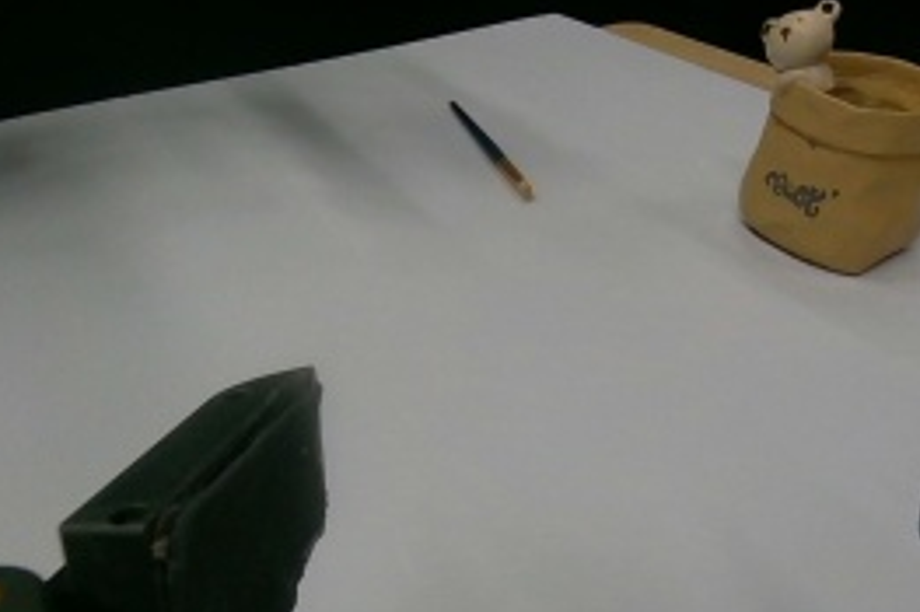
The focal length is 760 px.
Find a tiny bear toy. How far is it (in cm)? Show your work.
Pixel: (799, 33)
Endpoints: (795, 83), (802, 10)
Span in the image = sqrt((802 - 795)**2 + (83 - 10)**2) = 73 px
Physical span ~ 2.9 cm
Distance = focal length * physical span / span in the image = 760 * 2.9 / 73 = 30.2 cm
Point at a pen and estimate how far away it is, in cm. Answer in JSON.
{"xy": [505, 166], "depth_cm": 43.2}
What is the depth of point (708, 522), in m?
0.239
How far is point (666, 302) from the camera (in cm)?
33.2
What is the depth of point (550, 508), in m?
0.244
